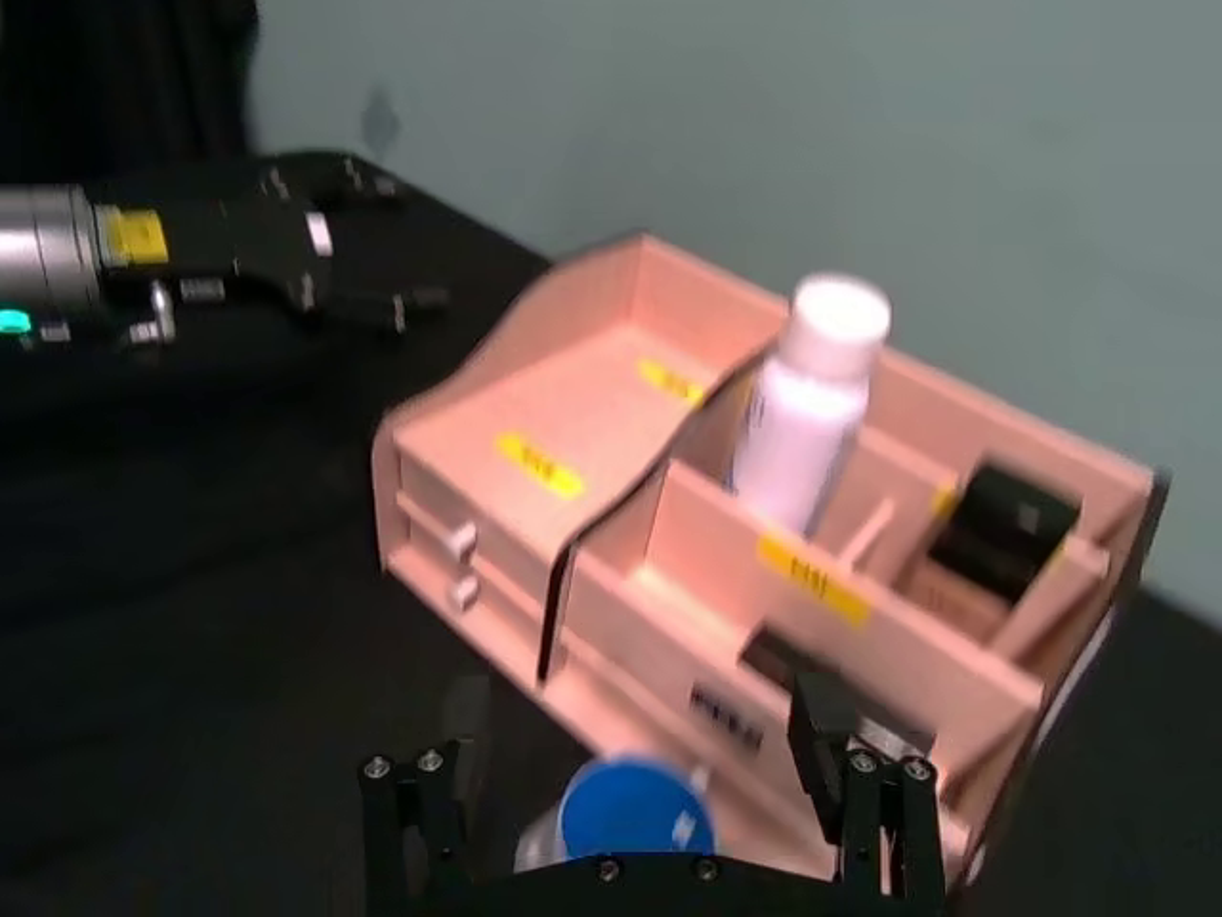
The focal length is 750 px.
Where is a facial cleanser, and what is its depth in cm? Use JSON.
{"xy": [812, 402], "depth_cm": 26.9}
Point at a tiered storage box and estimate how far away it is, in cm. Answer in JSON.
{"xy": [575, 430], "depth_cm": 36.1}
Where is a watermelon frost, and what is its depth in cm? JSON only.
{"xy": [615, 816], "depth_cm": 24.9}
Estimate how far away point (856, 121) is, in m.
0.473
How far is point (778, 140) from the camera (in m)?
0.511
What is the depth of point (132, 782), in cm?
28.8
